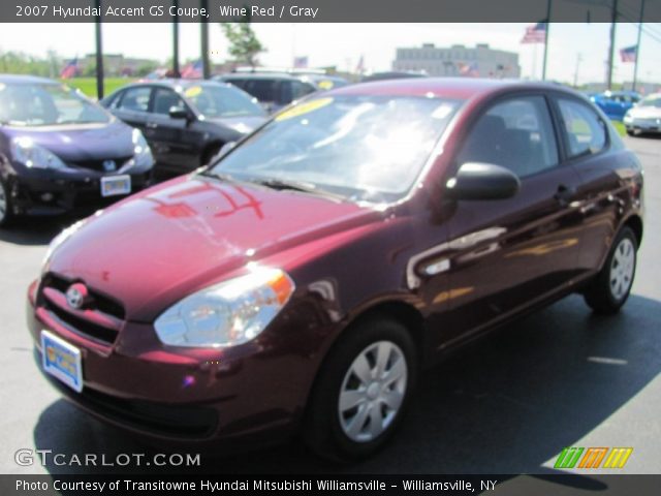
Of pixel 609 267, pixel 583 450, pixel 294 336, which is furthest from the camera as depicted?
pixel 609 267

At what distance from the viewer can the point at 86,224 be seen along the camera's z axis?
331cm

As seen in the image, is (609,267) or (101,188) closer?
(609,267)

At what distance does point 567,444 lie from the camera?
311cm

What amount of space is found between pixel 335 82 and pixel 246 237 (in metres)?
13.7

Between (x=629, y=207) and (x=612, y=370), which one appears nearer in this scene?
(x=612, y=370)

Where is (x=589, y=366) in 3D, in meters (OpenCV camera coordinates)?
(1.52, 0.70, 3.99)

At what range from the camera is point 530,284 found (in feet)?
12.3

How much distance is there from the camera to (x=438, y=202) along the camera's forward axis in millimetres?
3166

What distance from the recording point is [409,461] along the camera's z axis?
2.94 metres

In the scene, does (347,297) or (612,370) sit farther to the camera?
(612,370)

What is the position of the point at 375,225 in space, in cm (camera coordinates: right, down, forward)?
(19, -10, 292)

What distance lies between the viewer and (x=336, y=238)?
109 inches

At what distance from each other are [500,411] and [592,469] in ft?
1.87

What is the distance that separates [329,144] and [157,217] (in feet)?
3.39

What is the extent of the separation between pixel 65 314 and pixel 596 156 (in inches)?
133

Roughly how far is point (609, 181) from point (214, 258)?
2.94 meters

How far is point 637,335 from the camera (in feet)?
14.8

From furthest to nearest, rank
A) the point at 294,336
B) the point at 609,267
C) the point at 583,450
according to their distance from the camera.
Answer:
the point at 609,267 → the point at 583,450 → the point at 294,336

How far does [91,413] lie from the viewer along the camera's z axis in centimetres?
261

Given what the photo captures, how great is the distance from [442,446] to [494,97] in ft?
6.09

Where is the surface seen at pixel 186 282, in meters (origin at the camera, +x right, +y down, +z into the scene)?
(-0.54, 0.13, 2.53)

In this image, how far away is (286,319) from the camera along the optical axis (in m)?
2.50
